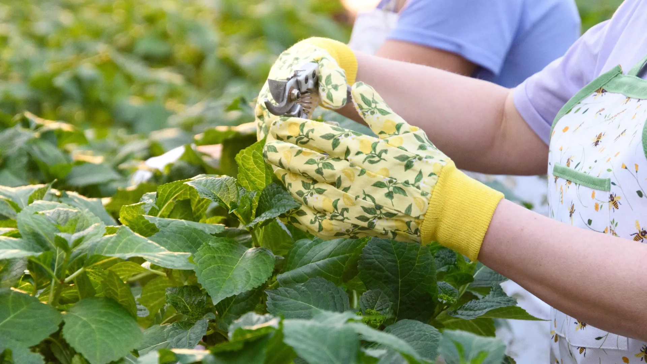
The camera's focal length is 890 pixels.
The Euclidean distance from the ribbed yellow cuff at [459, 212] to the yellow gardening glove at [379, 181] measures 78 mm.
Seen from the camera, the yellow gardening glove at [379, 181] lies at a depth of 819 mm.
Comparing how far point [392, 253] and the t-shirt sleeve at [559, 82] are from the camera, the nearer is point [392, 253].
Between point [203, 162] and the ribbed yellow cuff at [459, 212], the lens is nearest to the ribbed yellow cuff at [459, 212].
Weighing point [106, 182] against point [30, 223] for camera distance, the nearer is point [30, 223].
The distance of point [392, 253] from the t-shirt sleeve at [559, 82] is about 399 mm.
